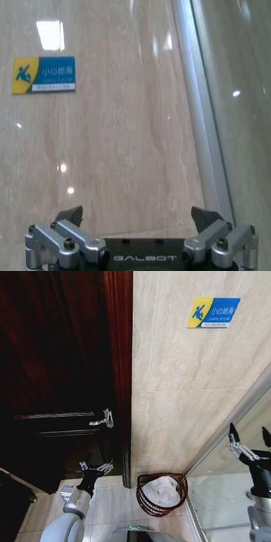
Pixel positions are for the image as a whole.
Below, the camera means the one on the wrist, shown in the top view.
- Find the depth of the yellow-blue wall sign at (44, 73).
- ~48.5 centimeters
